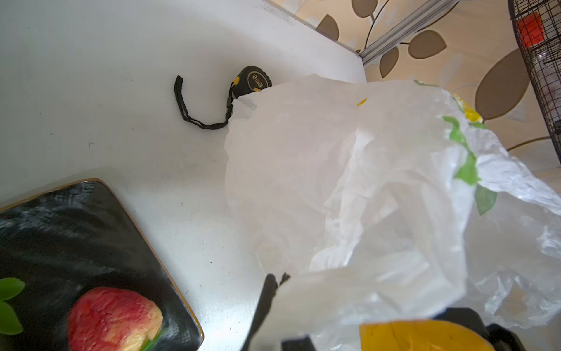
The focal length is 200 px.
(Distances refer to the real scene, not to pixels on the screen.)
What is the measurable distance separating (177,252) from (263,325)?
0.687ft

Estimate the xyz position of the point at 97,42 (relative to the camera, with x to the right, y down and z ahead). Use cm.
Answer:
(-21.3, -14.4, 22.7)

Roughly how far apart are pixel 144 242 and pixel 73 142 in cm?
11.9

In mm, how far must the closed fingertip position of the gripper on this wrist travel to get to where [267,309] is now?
24

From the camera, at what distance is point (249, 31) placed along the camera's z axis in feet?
1.23

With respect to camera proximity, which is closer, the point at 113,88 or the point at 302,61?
the point at 113,88

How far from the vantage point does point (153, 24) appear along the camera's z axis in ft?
0.89

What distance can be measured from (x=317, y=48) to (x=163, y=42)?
0.38m

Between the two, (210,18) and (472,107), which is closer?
(210,18)

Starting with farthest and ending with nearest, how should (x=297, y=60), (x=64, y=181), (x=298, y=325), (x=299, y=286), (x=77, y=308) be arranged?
(x=297, y=60), (x=64, y=181), (x=77, y=308), (x=299, y=286), (x=298, y=325)

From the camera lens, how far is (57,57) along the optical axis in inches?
8.05

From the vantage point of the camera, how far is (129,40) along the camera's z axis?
0.25 m

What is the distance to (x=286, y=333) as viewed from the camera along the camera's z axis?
0.203ft

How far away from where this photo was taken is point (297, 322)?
66mm

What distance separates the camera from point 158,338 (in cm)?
17.6

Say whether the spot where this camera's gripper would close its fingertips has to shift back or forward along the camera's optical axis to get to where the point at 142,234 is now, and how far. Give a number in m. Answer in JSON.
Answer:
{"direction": "forward", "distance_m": 0.105}

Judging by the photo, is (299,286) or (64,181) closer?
(299,286)

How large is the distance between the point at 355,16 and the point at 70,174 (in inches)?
26.58

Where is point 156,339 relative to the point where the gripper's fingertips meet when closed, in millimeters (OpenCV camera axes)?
(-109, 85, 79)

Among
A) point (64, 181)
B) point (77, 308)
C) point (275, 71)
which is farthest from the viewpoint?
point (275, 71)

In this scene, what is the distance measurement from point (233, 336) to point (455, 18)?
82.8cm

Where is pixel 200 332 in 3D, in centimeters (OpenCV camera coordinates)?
(-8.7, 16.0, 21.3)

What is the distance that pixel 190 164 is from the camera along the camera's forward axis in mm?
262

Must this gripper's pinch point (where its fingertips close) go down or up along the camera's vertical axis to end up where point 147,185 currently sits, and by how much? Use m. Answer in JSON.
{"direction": "up", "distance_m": 0.039}

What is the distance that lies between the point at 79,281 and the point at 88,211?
0.06 m

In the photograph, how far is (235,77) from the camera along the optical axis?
333 mm

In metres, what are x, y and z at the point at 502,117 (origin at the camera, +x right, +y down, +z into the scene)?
(0.525, -0.128, 0.461)
